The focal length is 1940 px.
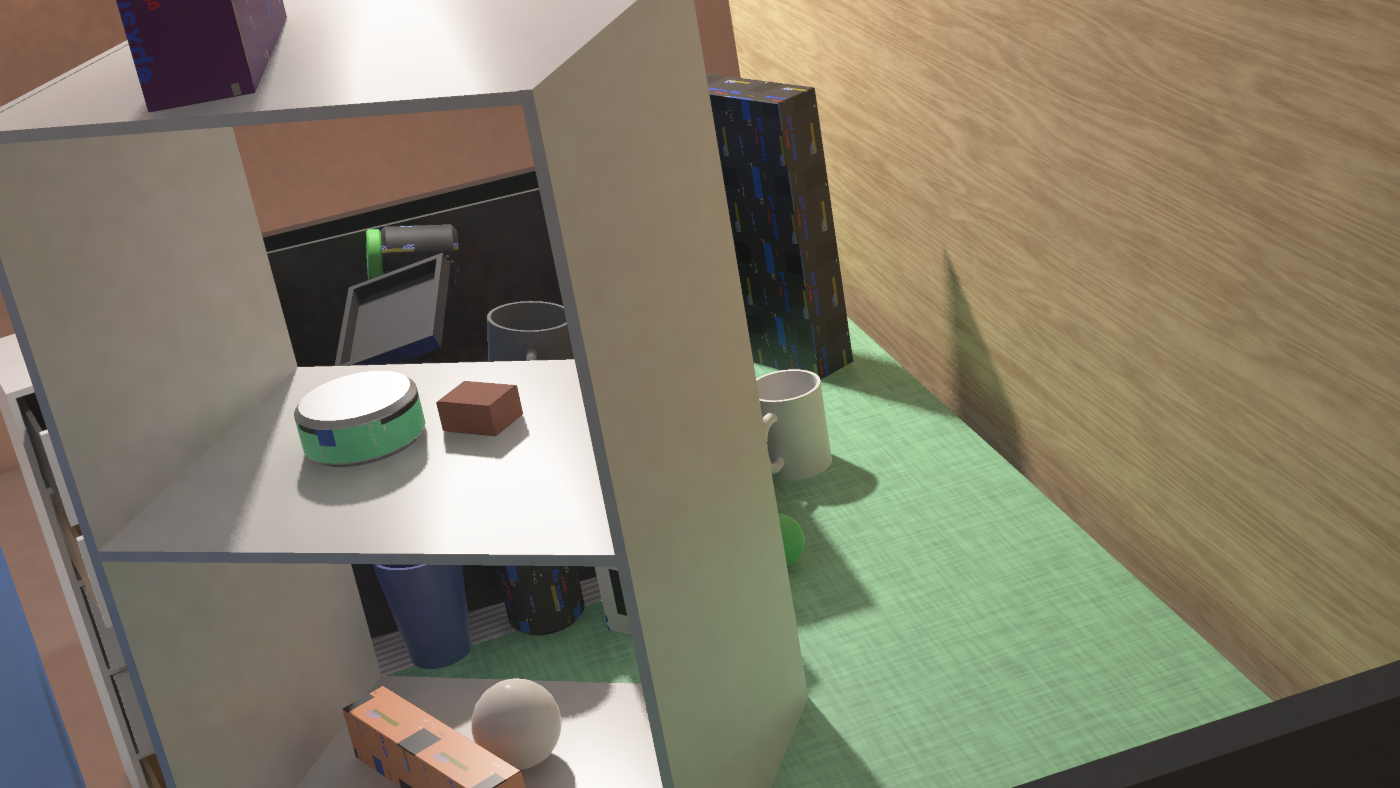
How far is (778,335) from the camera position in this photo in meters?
2.023

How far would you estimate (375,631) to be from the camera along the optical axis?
1669mm

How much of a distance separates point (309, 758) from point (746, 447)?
1.426ft

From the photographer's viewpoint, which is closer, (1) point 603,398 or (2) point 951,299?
(1) point 603,398

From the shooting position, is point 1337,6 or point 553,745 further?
point 553,745

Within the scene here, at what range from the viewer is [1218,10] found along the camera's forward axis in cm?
126.5

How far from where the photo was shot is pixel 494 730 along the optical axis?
1408mm

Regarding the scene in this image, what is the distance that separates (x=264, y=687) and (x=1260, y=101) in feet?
2.668

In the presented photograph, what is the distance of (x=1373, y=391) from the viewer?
120.7 cm

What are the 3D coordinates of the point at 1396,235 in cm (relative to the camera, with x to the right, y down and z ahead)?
(40.9, -9.3, 113.8)

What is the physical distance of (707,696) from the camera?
1258mm

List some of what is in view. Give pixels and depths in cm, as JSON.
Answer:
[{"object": "jar", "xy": [410, 248], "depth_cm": 208.9}, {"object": "tray", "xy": [395, 315], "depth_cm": 201.6}]

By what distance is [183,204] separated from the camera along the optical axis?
1.344 metres

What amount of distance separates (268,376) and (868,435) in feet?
2.127

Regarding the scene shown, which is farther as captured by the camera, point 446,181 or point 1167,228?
point 446,181

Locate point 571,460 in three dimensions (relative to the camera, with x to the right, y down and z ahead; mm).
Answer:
(-83, 43, 1255)

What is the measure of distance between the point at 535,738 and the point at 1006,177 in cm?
64.6

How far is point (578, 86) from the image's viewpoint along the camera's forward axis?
107.1cm
